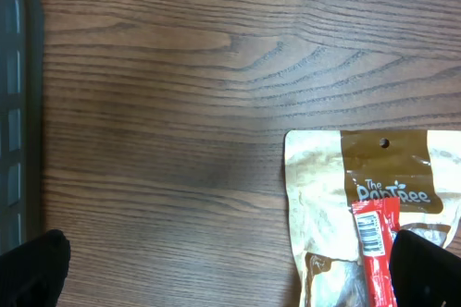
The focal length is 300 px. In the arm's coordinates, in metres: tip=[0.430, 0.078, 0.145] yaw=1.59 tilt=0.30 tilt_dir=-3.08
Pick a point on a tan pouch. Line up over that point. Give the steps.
Tan pouch: at (418, 166)
Spot straight below the gripper: (225, 152)
Offset right in the picture ≈ 0.154 m
Offset up in the picture ≈ -0.008 m
Picture right, in the arm's axes = (cos(yaw), sin(yaw)) = (cos(1.59), sin(1.59)) = (-0.019, 1.000)
Picture up, in the arm's axes = (-sin(yaw), cos(yaw)) = (-1.000, -0.019)
Move = offset right × picture right + offset up × picture up = 0.154 × (-0.019, 1.000) + (-0.008) × (-1.000, -0.019) = (0.005, 0.154) m
Target = tip + move = (0.430, 0.078) + (0.005, 0.154) = (0.435, 0.232) m
Distance to move = √(0.005² + 0.154²) = 0.154 m
Lined up to begin with (within 0.02 m)? 0.154 ≥ 0.02, so no
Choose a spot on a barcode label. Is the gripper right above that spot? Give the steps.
Barcode label: at (367, 219)
Spot straight below the gripper: (225, 152)
Offset right in the picture ≈ 0.106 m
Offset up in the picture ≈ -0.043 m
Picture right, in the arm's axes = (cos(yaw), sin(yaw)) = (cos(1.59), sin(1.59)) = (-0.019, 1.000)
Picture up, in the arm's axes = (-sin(yaw), cos(yaw)) = (-1.000, -0.019)
Move = offset right × picture right + offset up × picture up = 0.106 × (-0.019, 1.000) + (-0.043) × (-1.000, -0.019) = (0.041, 0.107) m
Target = tip + move = (0.430, 0.078) + (0.041, 0.107) = (0.471, 0.185) m
Distance to move = √(0.041² + 0.107²) = 0.115 m
Lined up (within 0.02 m)? 0.115 ≥ 0.02, so no
